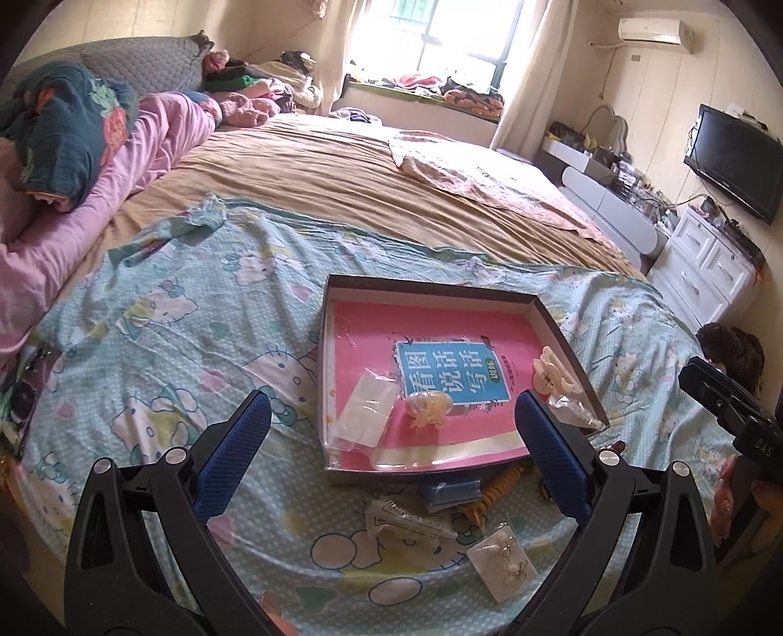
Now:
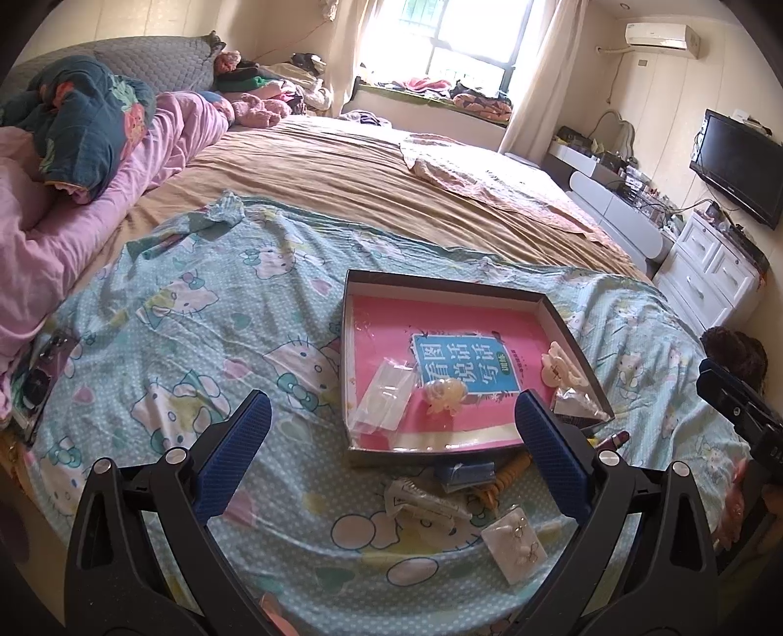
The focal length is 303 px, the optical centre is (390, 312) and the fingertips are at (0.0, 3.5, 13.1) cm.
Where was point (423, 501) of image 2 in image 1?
[405, 522]
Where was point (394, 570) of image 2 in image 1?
[376, 590]
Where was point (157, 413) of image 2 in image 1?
[136, 428]
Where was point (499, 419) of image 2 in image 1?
[487, 430]
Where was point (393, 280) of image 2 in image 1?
[376, 284]
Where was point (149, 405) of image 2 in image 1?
[128, 420]
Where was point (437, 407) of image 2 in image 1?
[421, 420]
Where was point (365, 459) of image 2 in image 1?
[344, 477]
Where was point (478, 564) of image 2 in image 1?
[464, 583]
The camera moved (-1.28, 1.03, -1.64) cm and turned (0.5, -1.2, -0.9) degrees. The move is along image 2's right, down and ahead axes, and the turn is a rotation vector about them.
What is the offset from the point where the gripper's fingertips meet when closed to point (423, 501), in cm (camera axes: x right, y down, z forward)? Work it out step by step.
Match in image 1: (405, 522)
Lens distortion: too large to triangulate
Estimated depth ≈ 19.4 cm
Right of the camera ≈ 2.5 cm
Down from the camera ≈ 14.3 cm
Offset = (right, down, depth) − fingertips = (2.5, 14.3, 19.4) − (0.0, 3.5, 13.1) = (2.5, 10.8, 6.3) cm
Between the fingers? no
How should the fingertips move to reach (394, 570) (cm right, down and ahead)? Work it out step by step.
Match in image 1: (376, 590)
Lens distortion: too large to triangulate
Estimated depth ≈ 16.1 cm
Right of the camera ≈ 0.2 cm
Down from the camera ≈ 19.0 cm
Offset = (right, down, depth) − fingertips = (0.2, 19.0, 16.1) − (0.0, 3.5, 13.1) = (0.2, 15.5, 3.0) cm
Between the fingers? no
